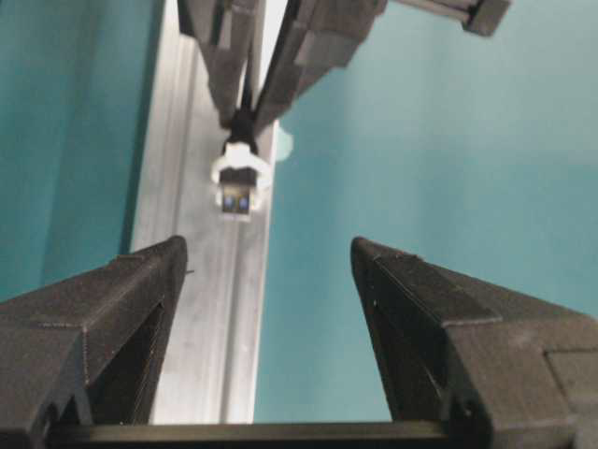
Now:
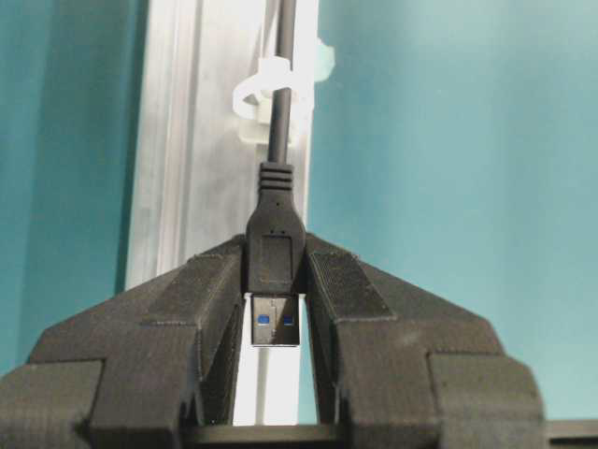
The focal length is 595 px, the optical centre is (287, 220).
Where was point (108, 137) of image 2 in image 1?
[110, 197]
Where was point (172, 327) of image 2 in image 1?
on the gripper
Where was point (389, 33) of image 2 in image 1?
[337, 125]
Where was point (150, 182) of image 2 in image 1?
[144, 234]
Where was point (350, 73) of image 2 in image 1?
[306, 155]
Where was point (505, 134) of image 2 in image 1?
[427, 207]
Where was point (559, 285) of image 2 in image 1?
hidden
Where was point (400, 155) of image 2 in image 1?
[343, 221]
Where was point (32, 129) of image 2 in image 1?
[49, 189]
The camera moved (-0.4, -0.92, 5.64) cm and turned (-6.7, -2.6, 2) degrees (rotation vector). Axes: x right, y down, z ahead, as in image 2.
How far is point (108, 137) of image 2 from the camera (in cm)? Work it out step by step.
In image 1: (110, 197)
Lens distortion: small
Corrected for the turn = (110, 197) rotated by (6.7, 2.6, -2) degrees = (135, 133)
Parallax in x = 135 - 108 = 27 px
Pixels from centre = 135 - 287 = -152 px
Depth = (focal length · move right - pixels from centre · move ahead) / parallax = (595 · (-0.4) - (-152) · 5.64) / 27 = (-238 - (-857.28)) / 27 = 619.28 / 27 = 22.9 cm
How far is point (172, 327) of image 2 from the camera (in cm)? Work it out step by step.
In image 1: it moves with the camera, so can't triangulate
Depth ≈ 8.6 cm
